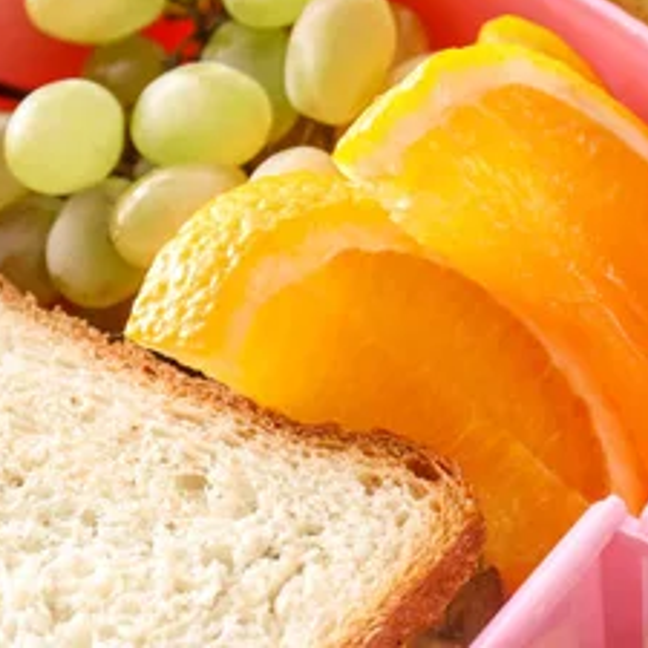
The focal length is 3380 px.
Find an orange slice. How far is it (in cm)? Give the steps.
Position in the image: (375, 347)
Opposite edges: (180, 231), (606, 491)
Apparent span = √((606 - 180)² + (491 - 231)²) = 499 px
True span ≈ 6.8 cm
Distance = focal length × true span / apparent span = 3380 × 6.8 / 499 = 46.1 cm
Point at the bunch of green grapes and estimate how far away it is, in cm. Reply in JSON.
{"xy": [182, 93], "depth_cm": 49.0}
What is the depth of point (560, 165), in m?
0.477
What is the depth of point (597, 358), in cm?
46.3
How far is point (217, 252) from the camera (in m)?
0.452
